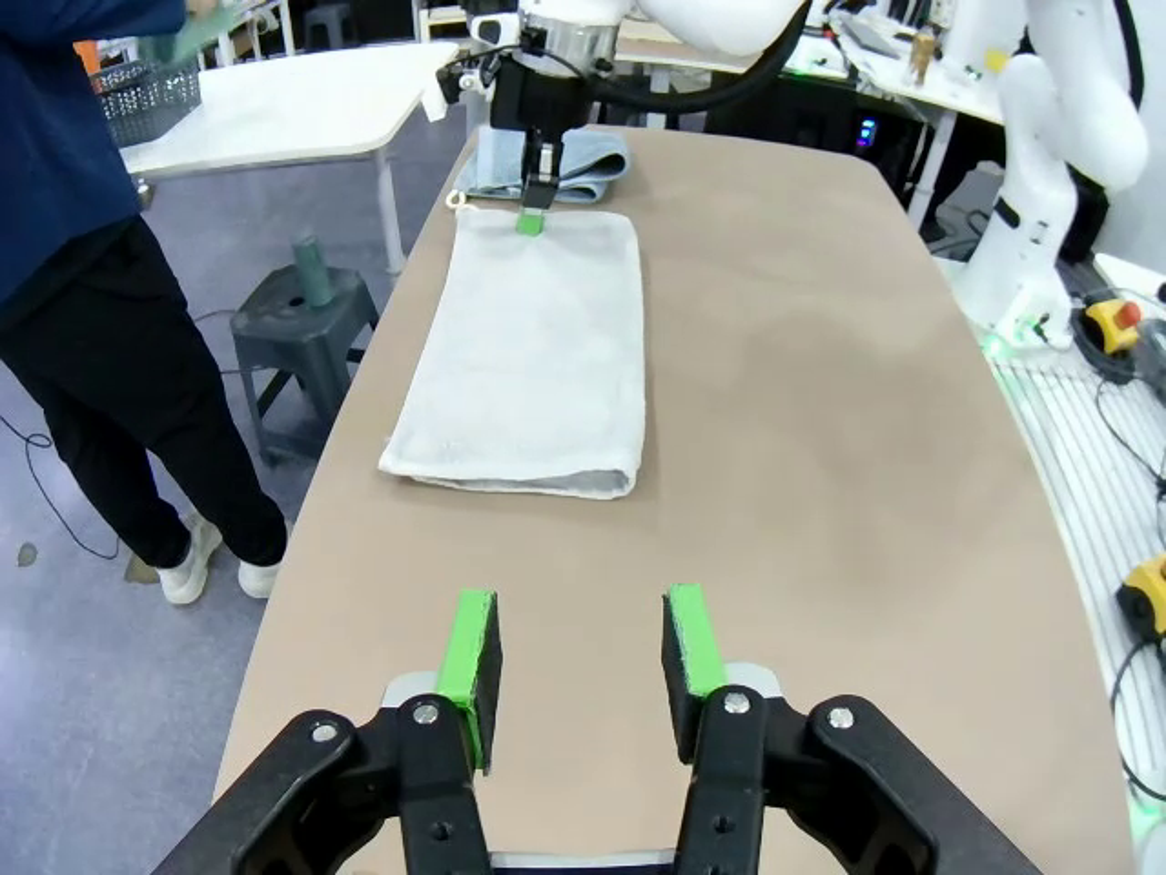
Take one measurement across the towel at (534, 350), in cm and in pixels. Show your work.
True size ≈ 18.9 cm
Edges: (426, 343), (644, 359)
Apparent size = √((644 − 426)² + (359 − 343)²) = 219 px
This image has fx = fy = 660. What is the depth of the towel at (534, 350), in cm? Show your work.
Distance = focal length × true size ÷ apparent size = 660 × 18.9 ÷ 219 = 57.0 cm
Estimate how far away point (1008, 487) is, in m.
0.480
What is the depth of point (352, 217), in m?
2.384
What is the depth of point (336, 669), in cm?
37.1
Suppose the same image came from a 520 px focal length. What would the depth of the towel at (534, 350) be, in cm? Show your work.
Distance = focal length × true size ÷ apparent size = 520 × 18.9 ÷ 219 = 44.9 cm
